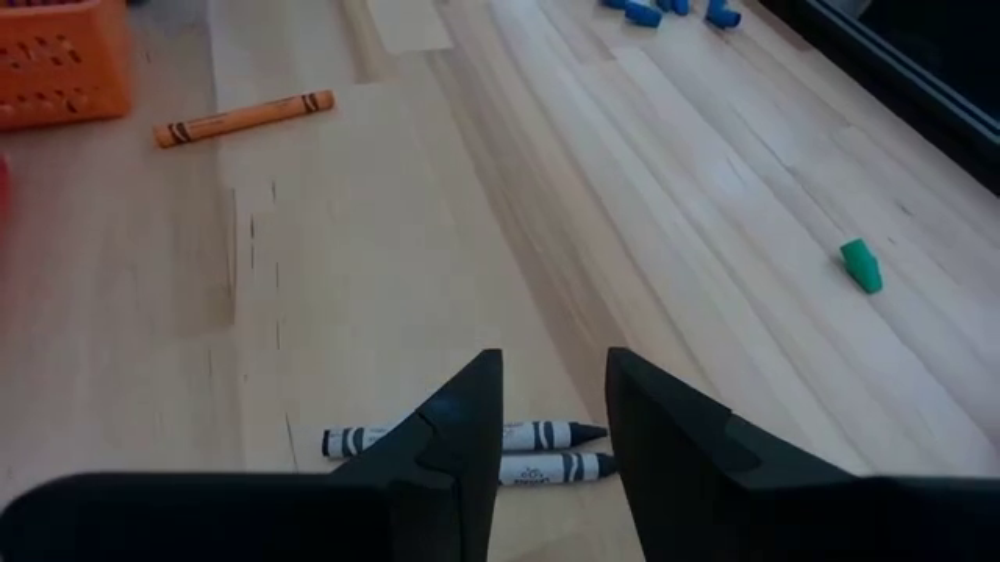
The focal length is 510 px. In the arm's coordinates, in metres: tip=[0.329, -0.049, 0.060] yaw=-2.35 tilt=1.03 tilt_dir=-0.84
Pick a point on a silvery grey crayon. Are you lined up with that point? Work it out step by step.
Silvery grey crayon: at (567, 467)
Spot straight below the gripper: (516, 469)
Gap right in the image ≈ 0.017 m
Gap up in the image ≈ 0.001 m
Image right, in the arm's axes = (cos(yaw), sin(yaw)) = (cos(-2.35), sin(-2.35)) = (-0.703, -0.711)
Image up, in the arm's axes = (-sin(yaw), cos(yaw)) = (0.711, -0.703)
Move = gap right · image right + gap up · image up = 0.017 · (-0.703, -0.711) + 0.001 · (0.711, -0.703) = (-0.011, -0.013) m
Goal = tip + move = (0.329, -0.049) + (-0.011, -0.013) = (0.318, -0.062) m
Length of the move = √((-0.011)² + (-0.013)²) = 0.017 m
Lined up (within 0.02 m)? 0.017 < 0.02, so yes
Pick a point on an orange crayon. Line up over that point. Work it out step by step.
Orange crayon: at (185, 131)
Spot straight below the gripper: (516, 469)
Gap right in the image ≈ -0.152 m
Gap up in the image ≈ 0.144 m
Image right, in the arm's axes = (cos(yaw), sin(yaw)) = (cos(-2.35), sin(-2.35)) = (-0.703, -0.711)
Image up, in the arm's axes = (-sin(yaw), cos(yaw)) = (0.711, -0.703)
Move = gap right · image right + gap up · image up = -0.152 · (-0.703, -0.711) + 0.144 · (0.711, -0.703) = (0.209, 0.007) m
Goal = tip + move = (0.329, -0.049) + (0.209, 0.007) = (0.538, -0.042) m
Length of the move = √(0.209² + 0.007²) = 0.209 m
Lined up already (within 0.02 m)? 0.209 ≥ 0.02, so no
